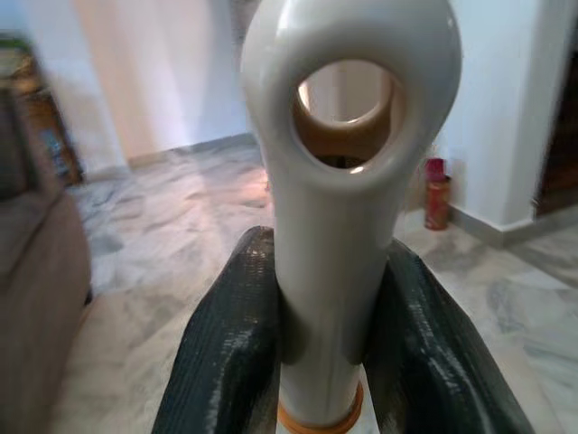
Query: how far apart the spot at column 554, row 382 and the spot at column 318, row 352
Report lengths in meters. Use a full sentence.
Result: From the spot at column 554, row 382 to the spot at column 318, row 352 it is 1.089 m.
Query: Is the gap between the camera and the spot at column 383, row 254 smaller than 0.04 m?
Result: no
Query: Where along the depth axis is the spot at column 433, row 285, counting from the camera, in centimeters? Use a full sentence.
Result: From the lens, the spot at column 433, row 285 is about 7.0 cm away.
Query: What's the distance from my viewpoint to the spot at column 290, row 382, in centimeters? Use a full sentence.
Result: The spot at column 290, row 382 has a depth from the camera of 8.3 cm.
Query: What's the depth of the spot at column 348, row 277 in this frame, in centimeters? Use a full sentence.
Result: In this image, the depth of the spot at column 348, row 277 is roughly 6.2 cm.
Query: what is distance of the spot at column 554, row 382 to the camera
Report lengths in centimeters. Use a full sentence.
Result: The distance between the lens and the spot at column 554, row 382 is 88.3 cm.
